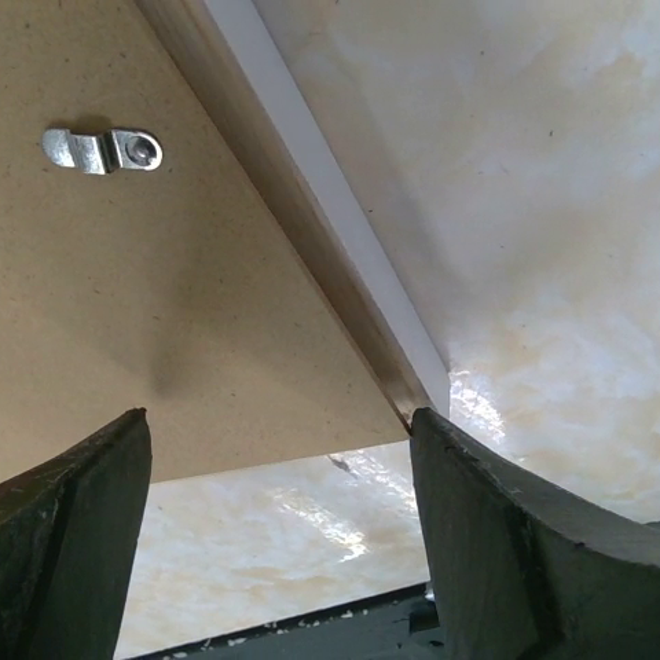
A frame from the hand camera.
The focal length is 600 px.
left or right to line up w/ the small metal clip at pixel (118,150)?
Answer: left
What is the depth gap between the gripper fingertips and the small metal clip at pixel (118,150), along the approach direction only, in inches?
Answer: 0.5
